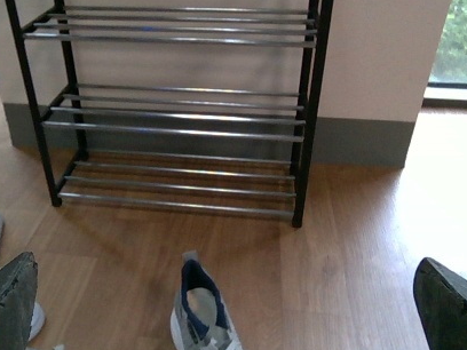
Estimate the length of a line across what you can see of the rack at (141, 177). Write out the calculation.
Real size ≈ 48.5 cm
Opposite edges: (18, 57), (325, 57)
Size in pixels = 325 - 18 = 307 px
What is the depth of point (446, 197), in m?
0.947
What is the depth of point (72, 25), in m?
0.842
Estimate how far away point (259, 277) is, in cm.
76.6
